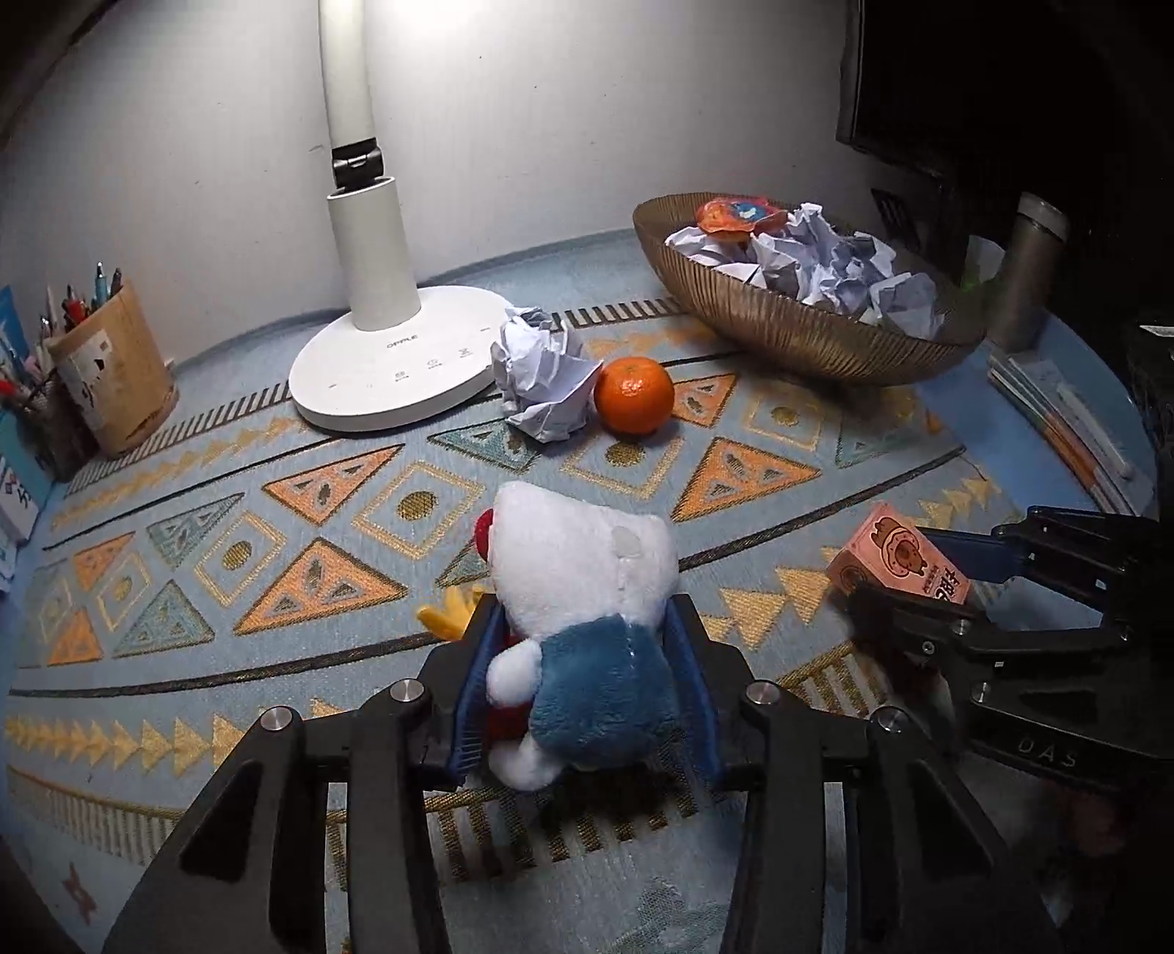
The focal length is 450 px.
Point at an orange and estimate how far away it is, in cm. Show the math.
Location: (633, 389)
Opposite edges: (594, 396), (673, 396)
Size in the image = 673 - 594 = 79 px
True size ≈ 3.7 cm
Depth = focal length × true size / size in the image = 450 × 3.7 / 79 = 21.1 cm
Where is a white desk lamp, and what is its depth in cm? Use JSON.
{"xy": [405, 356], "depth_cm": 24.6}
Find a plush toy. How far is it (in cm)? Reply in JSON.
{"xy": [585, 577], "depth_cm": 10.0}
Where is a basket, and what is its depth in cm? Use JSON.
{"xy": [805, 339], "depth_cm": 19.7}
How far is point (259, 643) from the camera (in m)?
0.144
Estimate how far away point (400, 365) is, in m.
0.240
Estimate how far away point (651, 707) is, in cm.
8.1
